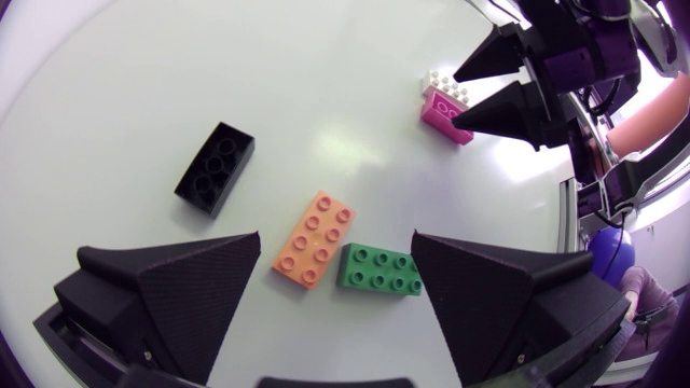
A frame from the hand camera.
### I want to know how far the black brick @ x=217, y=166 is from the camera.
161 millimeters

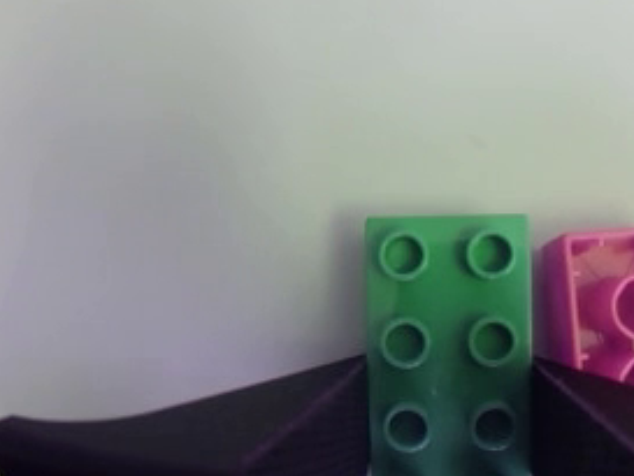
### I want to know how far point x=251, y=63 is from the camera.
133 millimeters

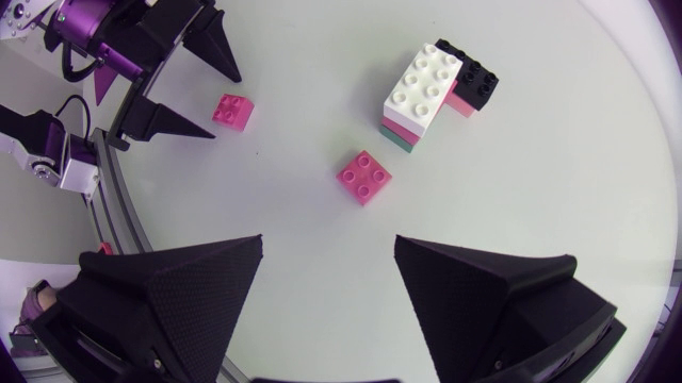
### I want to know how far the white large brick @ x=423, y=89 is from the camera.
142 millimeters

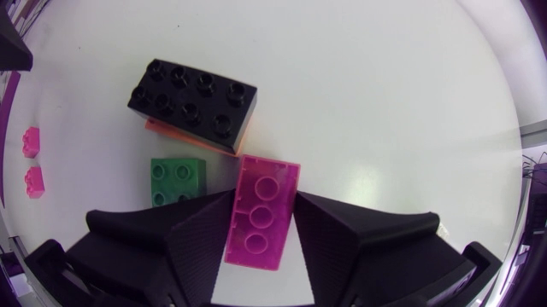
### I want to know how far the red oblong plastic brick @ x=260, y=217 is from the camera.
125 millimeters

